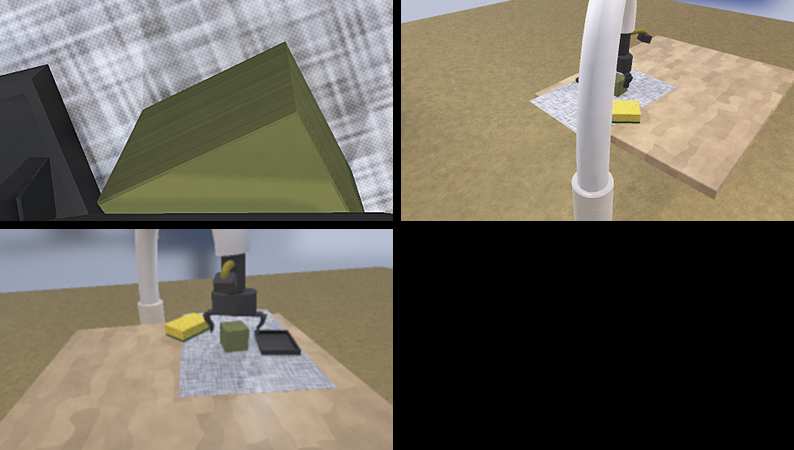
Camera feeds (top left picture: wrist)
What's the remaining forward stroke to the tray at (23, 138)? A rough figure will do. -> about 0.04 metres
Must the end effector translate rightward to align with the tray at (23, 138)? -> nope
